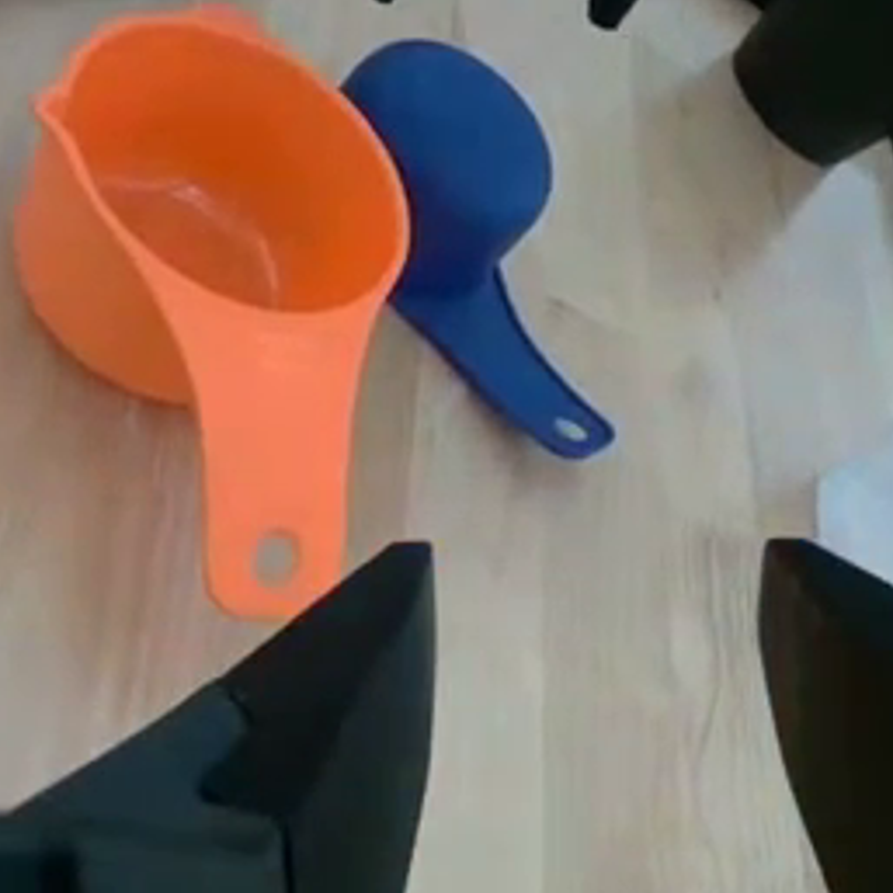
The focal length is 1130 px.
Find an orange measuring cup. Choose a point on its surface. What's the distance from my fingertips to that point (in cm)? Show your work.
Where the fingertips would meet: pixel (594, 586), depth ≈ 10.9 cm
Orange measuring cup: pixel (213, 224), depth ≈ 29.2 cm
Ahead = object depth - fingertip depth = 29.2 - 10.9 = 18.3 cm
Right of the fingertips ≈ -8.1 cm
Down from the fingertips ≈ -6.3 cm
Total distance = √(ahead² + right² + down²) = √(18.3² + (-8.1)² + (-6.3)²) = 21.0 cm
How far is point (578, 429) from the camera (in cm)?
33.2
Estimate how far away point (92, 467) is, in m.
0.244
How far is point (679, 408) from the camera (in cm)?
38.7
